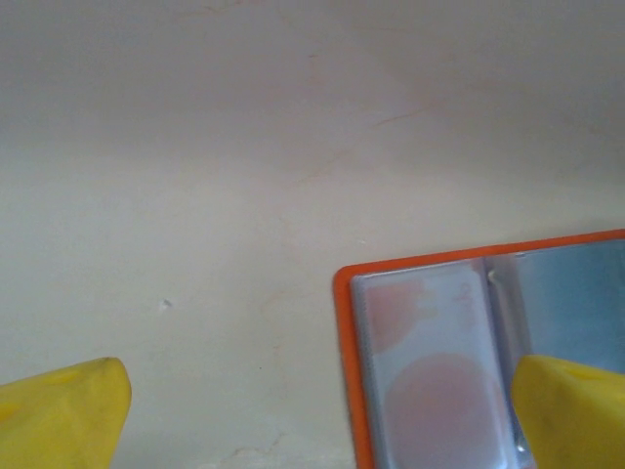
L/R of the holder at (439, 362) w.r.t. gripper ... Right.
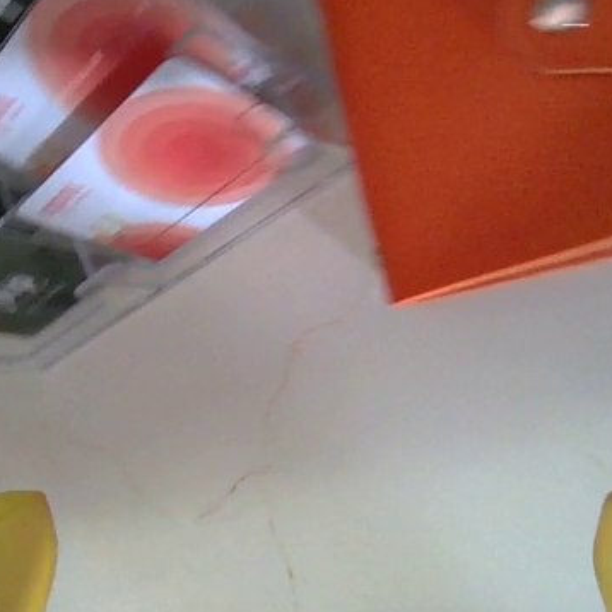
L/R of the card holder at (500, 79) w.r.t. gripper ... Right.
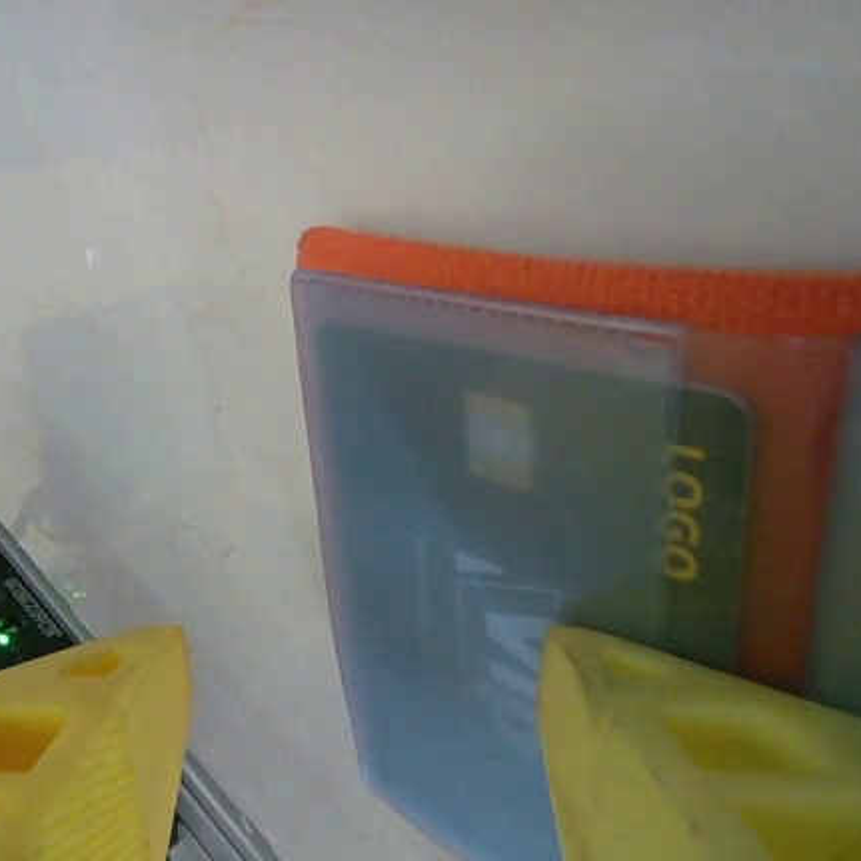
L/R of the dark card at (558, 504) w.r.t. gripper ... Right.
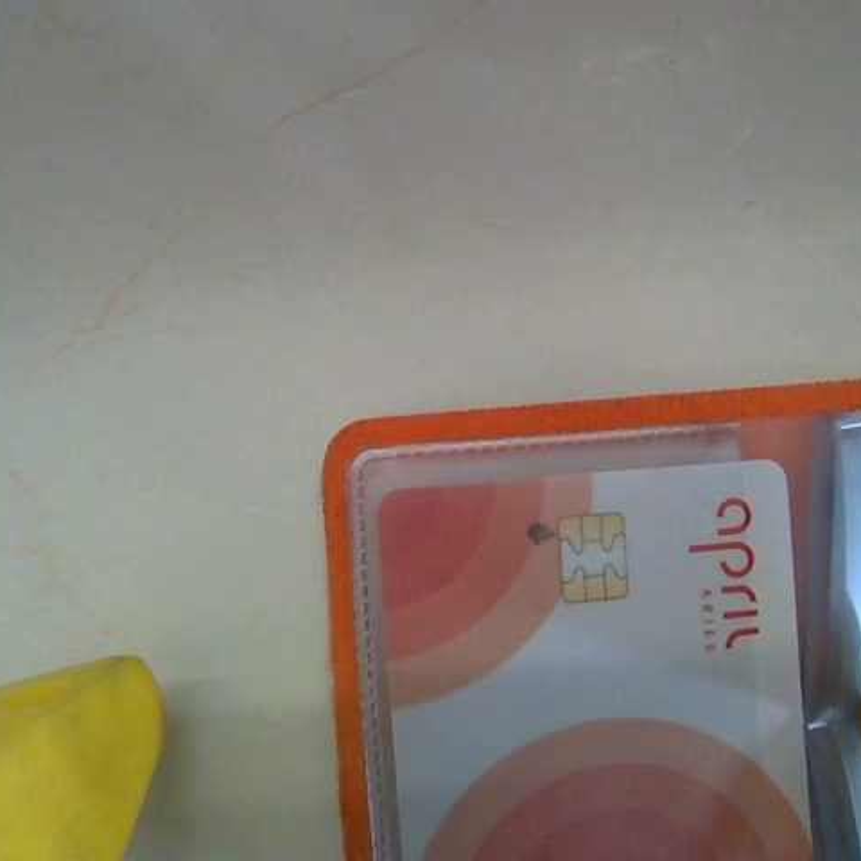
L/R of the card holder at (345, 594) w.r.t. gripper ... Left.
